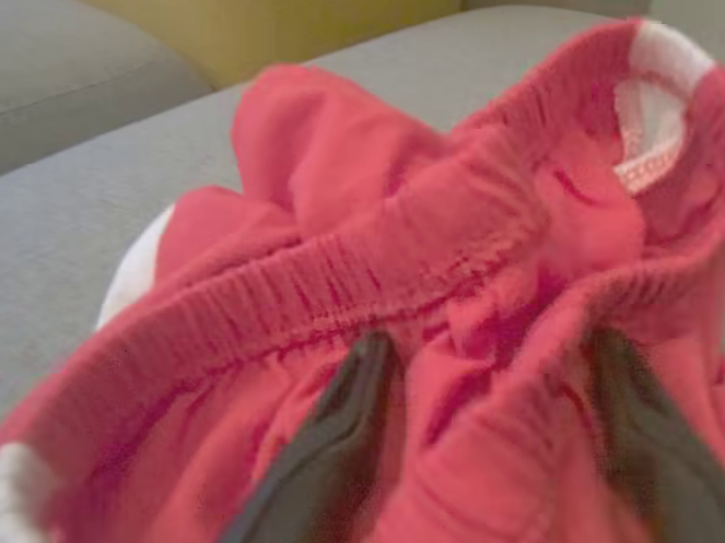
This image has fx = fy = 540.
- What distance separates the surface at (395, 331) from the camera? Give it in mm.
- Its depth is about 105 millimetres.
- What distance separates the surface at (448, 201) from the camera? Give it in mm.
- Its depth is about 98 millimetres.
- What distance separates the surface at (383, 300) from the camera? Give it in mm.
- Its depth is about 105 millimetres.
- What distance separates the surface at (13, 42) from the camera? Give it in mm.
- Its depth is about 450 millimetres.
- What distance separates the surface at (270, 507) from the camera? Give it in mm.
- Its depth is about 73 millimetres.
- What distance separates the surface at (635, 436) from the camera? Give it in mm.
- Its depth is about 72 millimetres.
